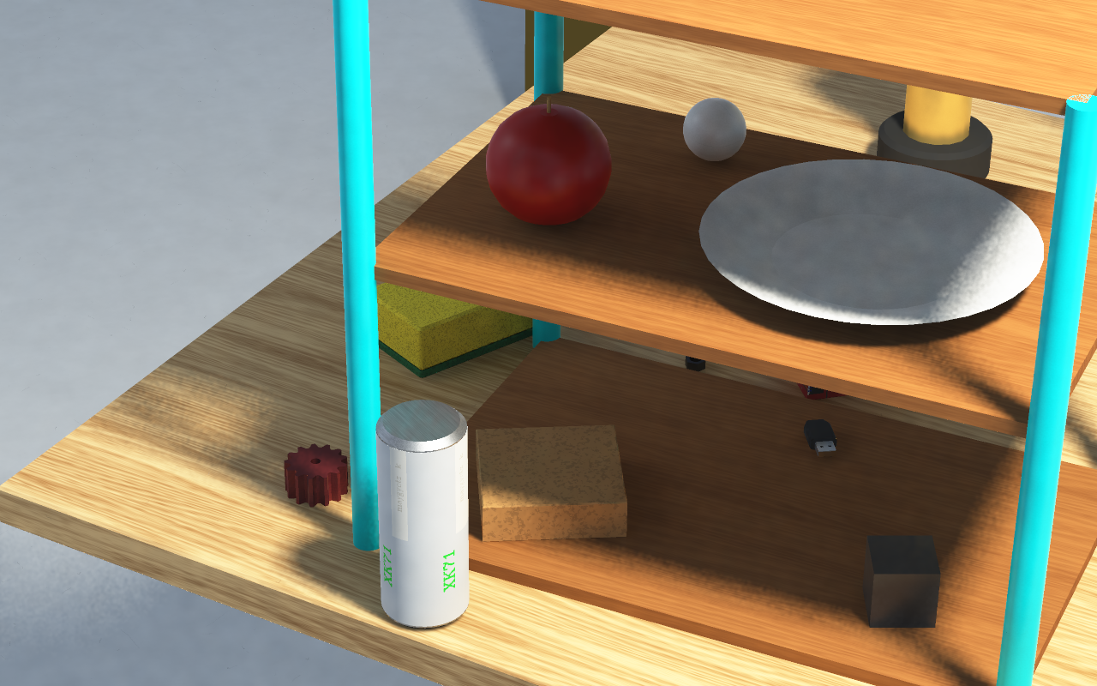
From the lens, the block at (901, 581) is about 1.54 metres away.
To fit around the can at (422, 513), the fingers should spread 0.05 metres.
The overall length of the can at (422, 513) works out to 0.14 metres.
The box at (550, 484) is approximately 0.09 metres in width.
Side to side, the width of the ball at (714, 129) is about 0.04 metres.
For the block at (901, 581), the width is 0.05 metres.
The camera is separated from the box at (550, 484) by 1.64 metres.
